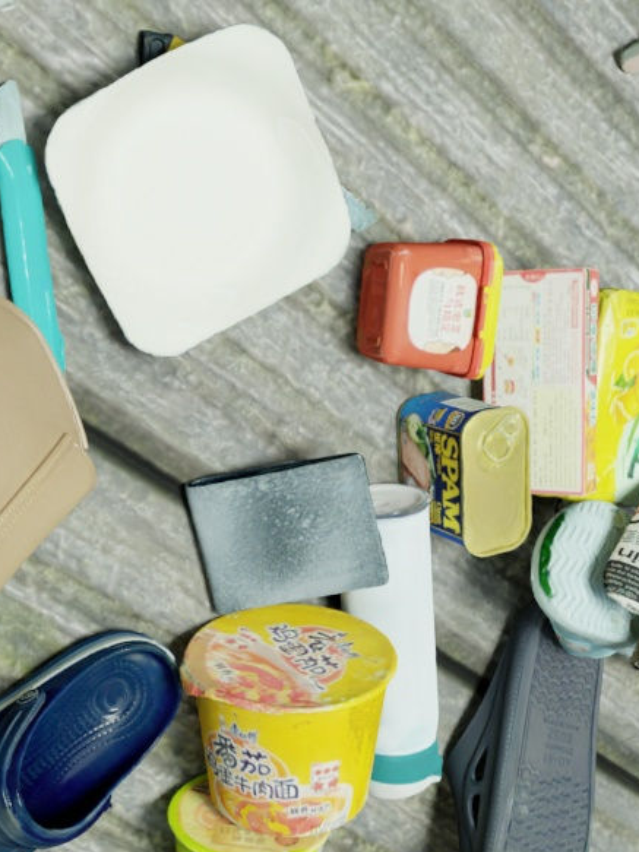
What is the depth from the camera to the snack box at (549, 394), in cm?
93.9
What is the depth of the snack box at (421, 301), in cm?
88.9
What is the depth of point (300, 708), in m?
0.836
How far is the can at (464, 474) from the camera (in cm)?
93.3
